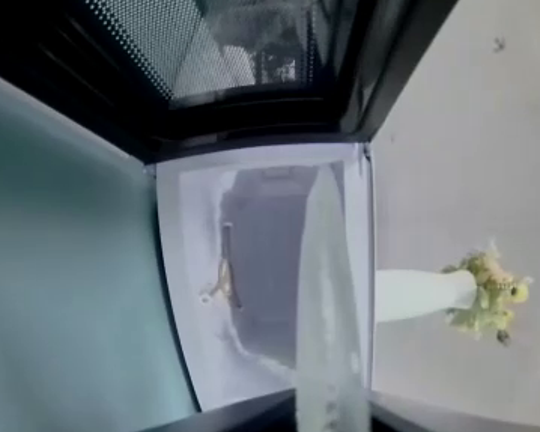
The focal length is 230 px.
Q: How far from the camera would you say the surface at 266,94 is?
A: 6.9 in.
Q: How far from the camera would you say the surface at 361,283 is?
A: 8.8 in.
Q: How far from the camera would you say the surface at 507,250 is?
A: 75.0 in.
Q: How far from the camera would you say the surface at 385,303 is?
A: 12.5 in.
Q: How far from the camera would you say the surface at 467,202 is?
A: 108.1 in.
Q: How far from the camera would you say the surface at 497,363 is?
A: 63.1 in.
